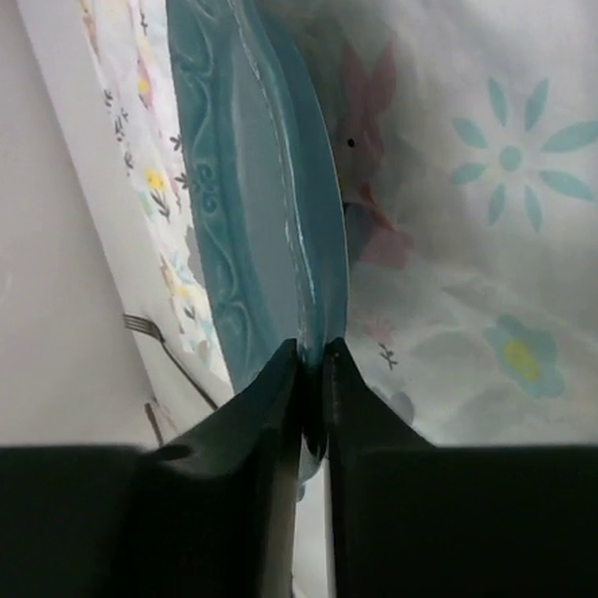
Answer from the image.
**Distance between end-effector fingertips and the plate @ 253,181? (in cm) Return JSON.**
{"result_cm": 10.9}

